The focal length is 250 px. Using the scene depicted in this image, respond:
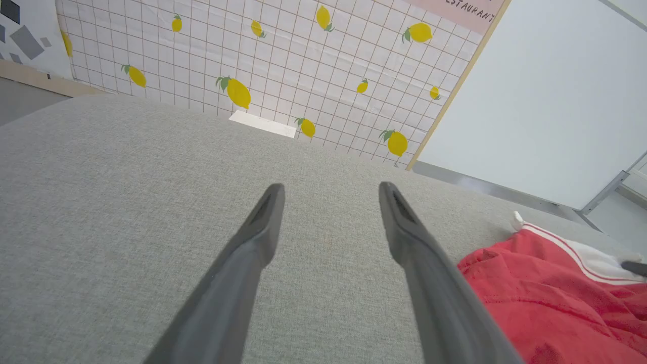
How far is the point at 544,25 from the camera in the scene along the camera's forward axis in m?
0.856

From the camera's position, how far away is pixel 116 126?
0.281 metres

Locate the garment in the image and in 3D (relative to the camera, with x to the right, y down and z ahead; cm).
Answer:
(556, 299), at (18.6, 10.1, 18.6)

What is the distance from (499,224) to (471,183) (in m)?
1.025

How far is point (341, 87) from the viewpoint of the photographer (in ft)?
2.669

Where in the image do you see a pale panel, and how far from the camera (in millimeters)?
[556,91], 988 millimeters

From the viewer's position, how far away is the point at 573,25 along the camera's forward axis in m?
0.851

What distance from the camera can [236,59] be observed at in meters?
0.773

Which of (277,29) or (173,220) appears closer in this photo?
(173,220)

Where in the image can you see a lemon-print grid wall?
(283, 65)

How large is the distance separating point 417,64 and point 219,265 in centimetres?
85.5

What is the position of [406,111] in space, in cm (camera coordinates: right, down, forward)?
(29.1, -21.3, 85.4)

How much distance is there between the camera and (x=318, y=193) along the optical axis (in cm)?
27.8

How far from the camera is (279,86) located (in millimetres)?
818

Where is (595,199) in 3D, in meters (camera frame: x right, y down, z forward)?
(1.530, 0.152, 1.307)

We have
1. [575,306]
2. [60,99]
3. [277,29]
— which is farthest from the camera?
[60,99]

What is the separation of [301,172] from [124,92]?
0.903 metres

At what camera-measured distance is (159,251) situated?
174 millimetres

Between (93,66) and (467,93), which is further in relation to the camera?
(467,93)

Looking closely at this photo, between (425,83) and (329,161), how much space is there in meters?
0.614
